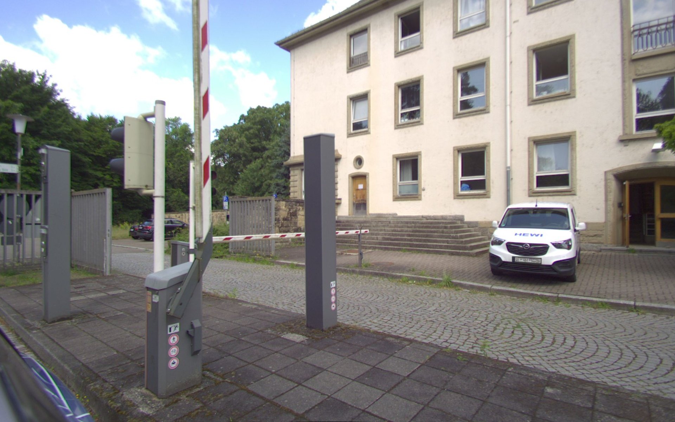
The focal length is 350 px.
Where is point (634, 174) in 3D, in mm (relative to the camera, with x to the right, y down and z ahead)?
(10260, -1147, 11923)

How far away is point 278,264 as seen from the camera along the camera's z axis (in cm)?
1208

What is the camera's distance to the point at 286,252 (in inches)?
546

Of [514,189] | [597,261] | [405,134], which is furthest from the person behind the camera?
[405,134]

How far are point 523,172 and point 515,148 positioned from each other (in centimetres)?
101

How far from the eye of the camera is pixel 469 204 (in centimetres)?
1507

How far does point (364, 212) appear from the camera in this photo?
18.6 meters

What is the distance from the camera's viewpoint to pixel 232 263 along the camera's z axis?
11.9m

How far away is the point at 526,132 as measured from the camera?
45.0 feet

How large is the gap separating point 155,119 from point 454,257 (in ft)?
33.6

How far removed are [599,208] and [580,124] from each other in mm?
2997

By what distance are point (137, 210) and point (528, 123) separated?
193 ft

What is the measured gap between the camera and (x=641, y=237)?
46.5 ft

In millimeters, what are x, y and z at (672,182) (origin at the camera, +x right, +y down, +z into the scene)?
(11216, -871, 11579)

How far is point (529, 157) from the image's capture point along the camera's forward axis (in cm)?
1364

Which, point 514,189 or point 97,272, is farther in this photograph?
point 514,189

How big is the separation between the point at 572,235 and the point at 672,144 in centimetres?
465

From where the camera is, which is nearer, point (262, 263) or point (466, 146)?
point (262, 263)

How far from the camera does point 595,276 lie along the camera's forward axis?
8204 millimetres

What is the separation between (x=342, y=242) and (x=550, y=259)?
882 centimetres

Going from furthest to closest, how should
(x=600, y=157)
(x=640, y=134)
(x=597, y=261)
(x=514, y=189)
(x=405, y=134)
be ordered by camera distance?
(x=405, y=134) → (x=514, y=189) → (x=600, y=157) → (x=640, y=134) → (x=597, y=261)

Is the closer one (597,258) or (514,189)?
(597,258)

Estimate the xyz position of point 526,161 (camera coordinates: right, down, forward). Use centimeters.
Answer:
(759, -185, 1372)
